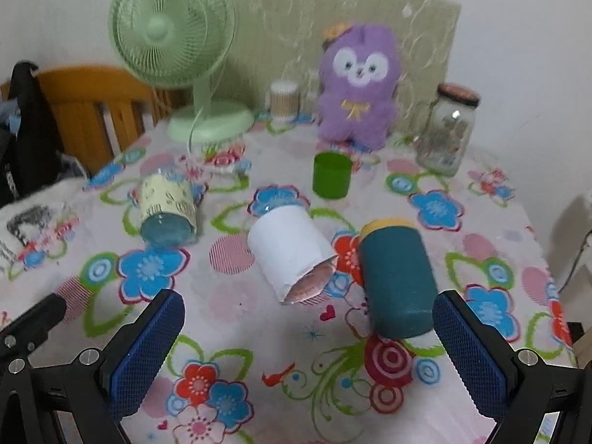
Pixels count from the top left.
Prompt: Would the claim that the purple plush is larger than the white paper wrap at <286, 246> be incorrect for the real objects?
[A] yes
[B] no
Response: B

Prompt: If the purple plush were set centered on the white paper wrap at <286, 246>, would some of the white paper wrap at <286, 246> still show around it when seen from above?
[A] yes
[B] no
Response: B

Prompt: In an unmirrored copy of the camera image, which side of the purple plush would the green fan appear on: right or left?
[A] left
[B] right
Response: A

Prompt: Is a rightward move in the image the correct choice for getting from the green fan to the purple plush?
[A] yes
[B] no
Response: A

